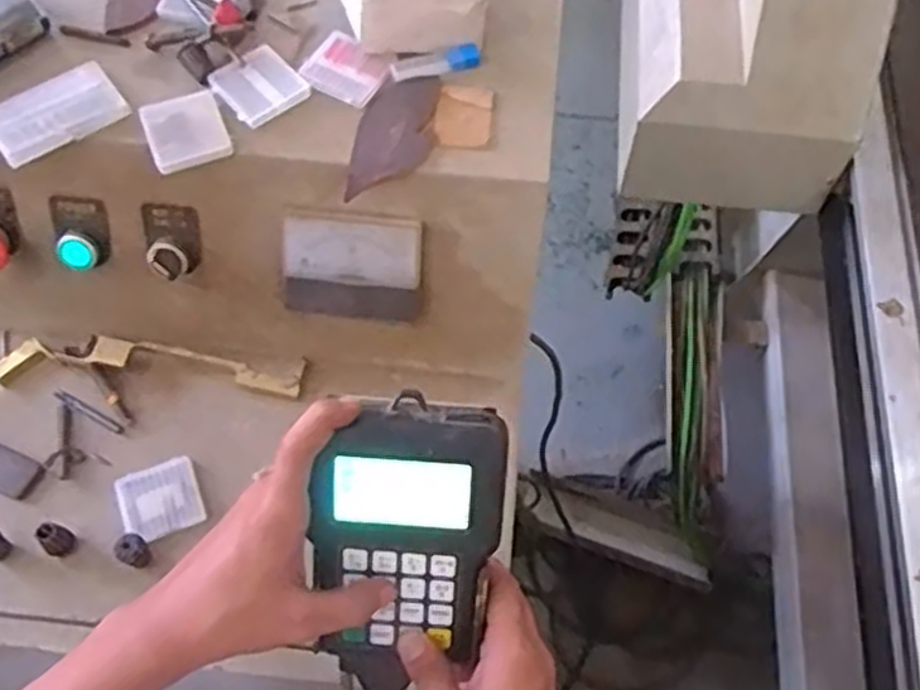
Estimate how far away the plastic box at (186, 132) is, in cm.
62.5
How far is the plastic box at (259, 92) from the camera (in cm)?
64.1
